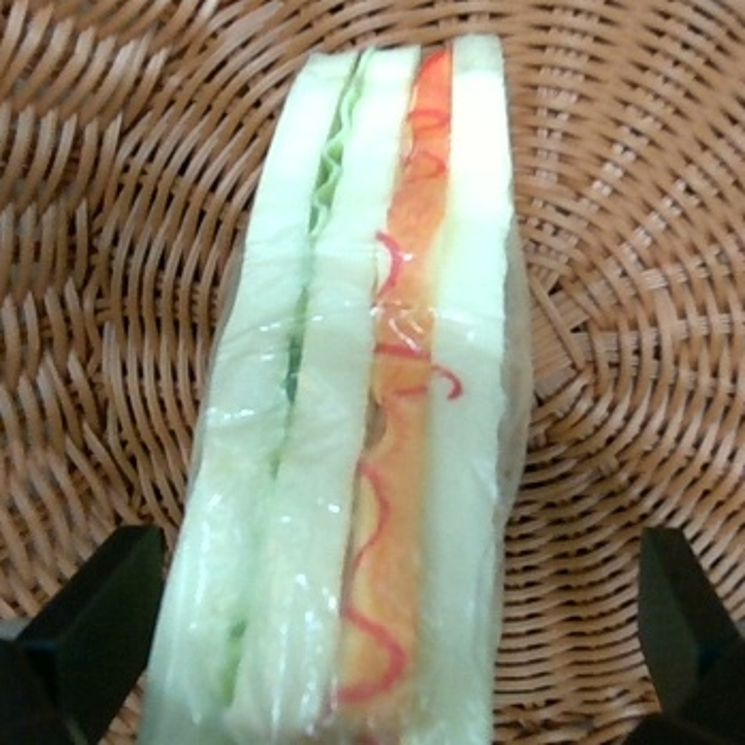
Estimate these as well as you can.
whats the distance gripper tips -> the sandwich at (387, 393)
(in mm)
45 mm
